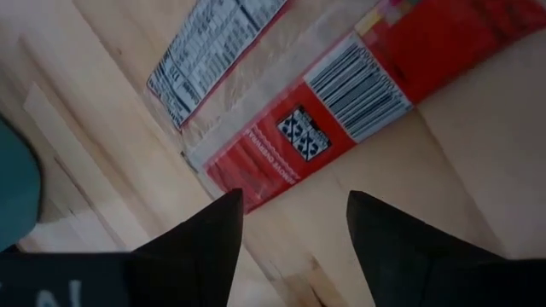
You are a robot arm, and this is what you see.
From where this photo was taken, how far away is the popcorn bag at (285, 77)?

Estimated at 14.0 cm.

From where this photo was taken, how far away is the small printed code square at (308, 139)?

Estimated at 14.4 cm.

Give the true size of the small printed code square at (308, 139) along its longest axis.

About 2.5 cm.

